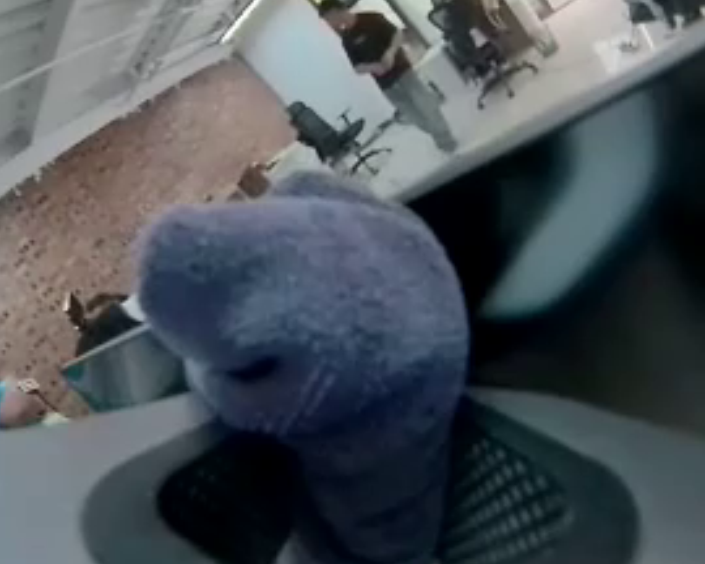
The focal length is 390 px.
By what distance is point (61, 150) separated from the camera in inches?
126.17

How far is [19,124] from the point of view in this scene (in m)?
2.840

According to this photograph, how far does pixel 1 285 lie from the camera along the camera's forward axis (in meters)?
2.841

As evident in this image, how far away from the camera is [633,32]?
2088 mm

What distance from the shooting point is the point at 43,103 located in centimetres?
258.2

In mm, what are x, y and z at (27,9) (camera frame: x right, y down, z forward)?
(-2104, -1586, 1677)

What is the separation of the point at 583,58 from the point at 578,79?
0.325 meters

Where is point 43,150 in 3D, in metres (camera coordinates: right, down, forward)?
(-3.007, -1.120, 3.091)

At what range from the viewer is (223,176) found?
14.004ft

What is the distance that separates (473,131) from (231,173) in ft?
9.131

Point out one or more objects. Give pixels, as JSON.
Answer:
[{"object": "blue-grey cloth", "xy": [312, 345]}]

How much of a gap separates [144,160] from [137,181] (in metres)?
0.256

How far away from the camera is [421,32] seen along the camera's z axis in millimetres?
4328

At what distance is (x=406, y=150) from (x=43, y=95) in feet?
11.364

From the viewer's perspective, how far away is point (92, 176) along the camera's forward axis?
3.414 m
